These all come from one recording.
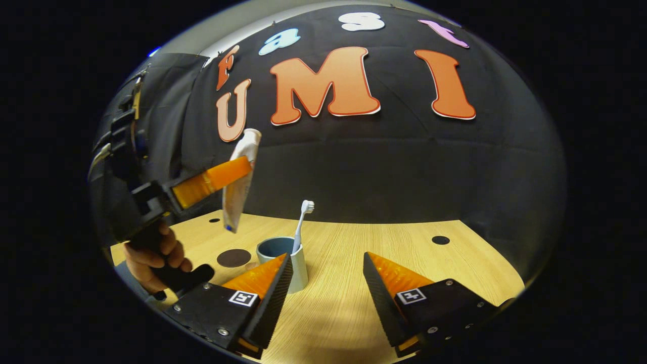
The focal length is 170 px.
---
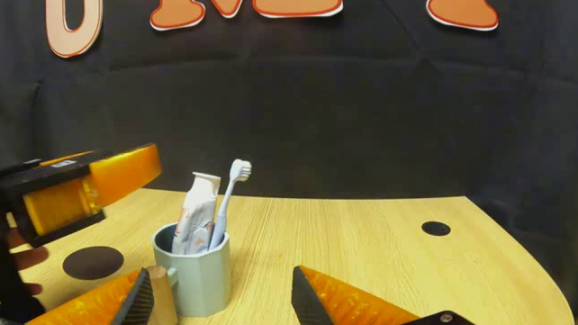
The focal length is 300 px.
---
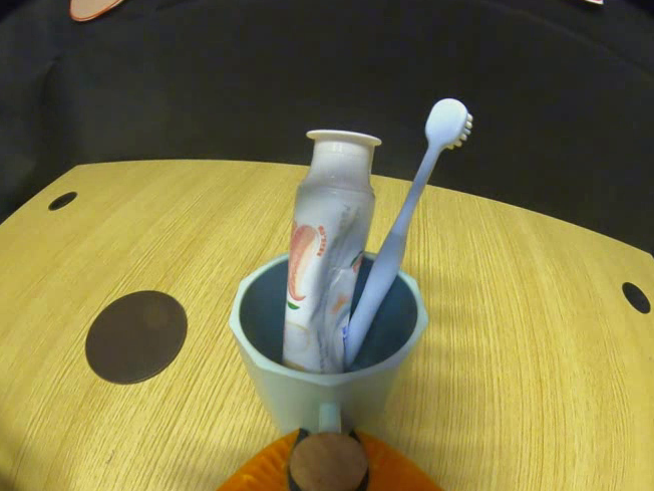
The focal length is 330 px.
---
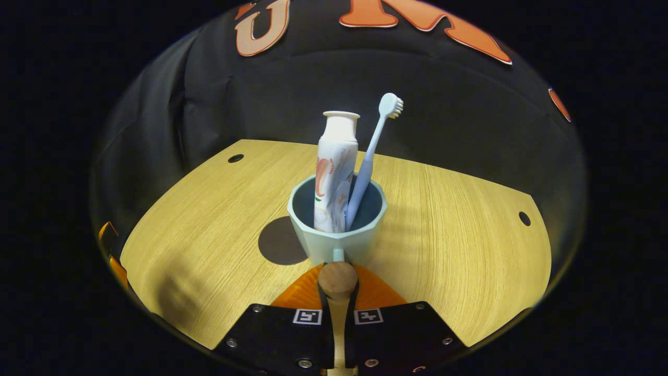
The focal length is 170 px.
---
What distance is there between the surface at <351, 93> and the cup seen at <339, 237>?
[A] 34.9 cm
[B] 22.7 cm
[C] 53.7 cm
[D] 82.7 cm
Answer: A
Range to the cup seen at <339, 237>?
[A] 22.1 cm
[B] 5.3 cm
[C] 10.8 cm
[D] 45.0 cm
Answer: C
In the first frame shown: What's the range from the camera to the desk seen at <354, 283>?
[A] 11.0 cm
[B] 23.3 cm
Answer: B
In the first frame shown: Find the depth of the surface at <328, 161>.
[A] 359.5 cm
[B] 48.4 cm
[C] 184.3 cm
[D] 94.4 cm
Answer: B
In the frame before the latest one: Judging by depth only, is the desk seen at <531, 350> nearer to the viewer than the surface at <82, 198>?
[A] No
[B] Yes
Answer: B
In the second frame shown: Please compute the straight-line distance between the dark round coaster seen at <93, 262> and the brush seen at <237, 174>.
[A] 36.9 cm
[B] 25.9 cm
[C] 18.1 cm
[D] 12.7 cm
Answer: B
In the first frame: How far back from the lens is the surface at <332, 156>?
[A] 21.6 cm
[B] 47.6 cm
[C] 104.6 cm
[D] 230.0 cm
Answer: B
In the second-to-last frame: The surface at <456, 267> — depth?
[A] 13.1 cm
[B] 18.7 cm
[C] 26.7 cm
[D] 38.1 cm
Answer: C
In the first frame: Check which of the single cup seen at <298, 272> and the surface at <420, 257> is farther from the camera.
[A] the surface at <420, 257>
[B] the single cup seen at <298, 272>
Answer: A
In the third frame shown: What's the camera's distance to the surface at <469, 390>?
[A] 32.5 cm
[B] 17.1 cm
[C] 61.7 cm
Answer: B
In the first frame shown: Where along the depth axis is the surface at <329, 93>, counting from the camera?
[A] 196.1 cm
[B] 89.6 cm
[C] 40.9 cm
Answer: C
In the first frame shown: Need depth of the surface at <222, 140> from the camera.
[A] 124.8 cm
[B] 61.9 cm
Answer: B
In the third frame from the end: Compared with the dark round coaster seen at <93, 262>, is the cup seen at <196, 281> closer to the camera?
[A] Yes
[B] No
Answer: A
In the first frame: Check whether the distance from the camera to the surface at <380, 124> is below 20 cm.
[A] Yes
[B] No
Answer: B
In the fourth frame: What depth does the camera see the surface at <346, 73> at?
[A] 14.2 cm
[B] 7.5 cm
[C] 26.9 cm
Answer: C
